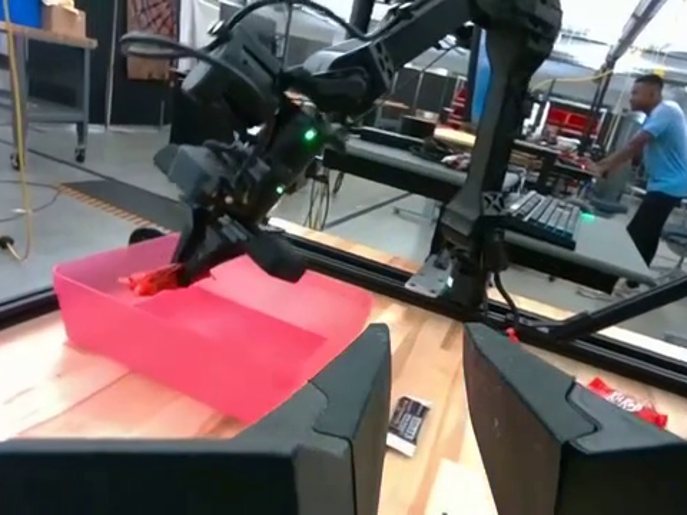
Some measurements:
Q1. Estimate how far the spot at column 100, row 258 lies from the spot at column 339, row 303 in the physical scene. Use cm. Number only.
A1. 24.2

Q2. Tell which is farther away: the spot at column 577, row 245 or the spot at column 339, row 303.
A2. spot at column 577, row 245

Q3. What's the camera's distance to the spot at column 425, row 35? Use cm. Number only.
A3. 46.1

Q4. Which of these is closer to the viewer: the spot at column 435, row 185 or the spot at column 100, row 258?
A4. spot at column 100, row 258

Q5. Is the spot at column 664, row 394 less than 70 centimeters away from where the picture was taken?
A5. Yes.

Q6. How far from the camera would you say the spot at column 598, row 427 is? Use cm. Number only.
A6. 5.8

